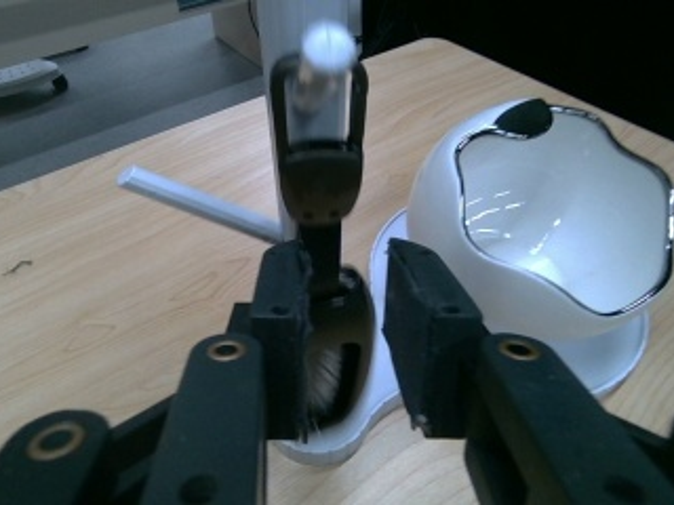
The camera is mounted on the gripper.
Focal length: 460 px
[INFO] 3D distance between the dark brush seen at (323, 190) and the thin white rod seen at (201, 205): 3.8cm
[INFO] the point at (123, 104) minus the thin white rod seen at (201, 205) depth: 138.2cm
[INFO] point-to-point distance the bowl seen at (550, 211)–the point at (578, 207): 1.5cm
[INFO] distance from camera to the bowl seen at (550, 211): 29.8cm
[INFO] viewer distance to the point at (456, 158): 22.9cm
